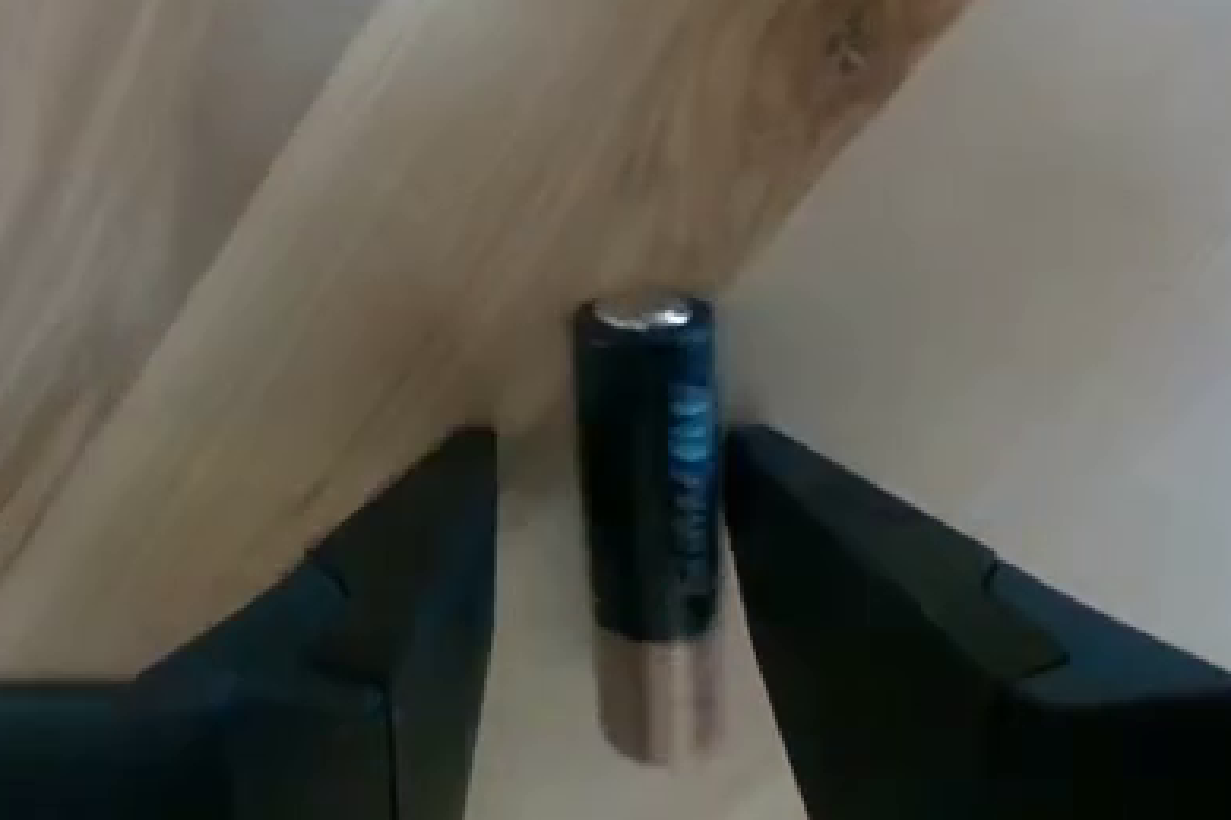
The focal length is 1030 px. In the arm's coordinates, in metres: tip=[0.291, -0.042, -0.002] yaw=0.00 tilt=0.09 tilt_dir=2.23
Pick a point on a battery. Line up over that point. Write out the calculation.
Battery: at (647, 378)
Going straight down, the gripper lands at: (620, 473)
Offset right in the picture ≈ 0.002 m
Offset up in the picture ≈ 0.014 m
Picture right, in the arm's axes = (cos(yaw), sin(yaw)) = (cos(0.00), sin(0.00)) = (1.000, 0.000)
Picture up, in the arm's axes = (-sin(yaw), cos(yaw)) = (0.000, 1.000)
Move = offset right · picture right + offset up · picture up = 0.002 · (1.000, 0.000) + 0.014 · (0.000, 1.000) = (0.002, 0.014) m
New position = tip + move = (0.291, -0.042) + (0.002, 0.014) = (0.293, -0.028) m
Distance to move = √(0.002² + 0.014²) = 0.014 m
Lined up to begin with (within 0.02 m)? 0.014 < 0.02, so yes
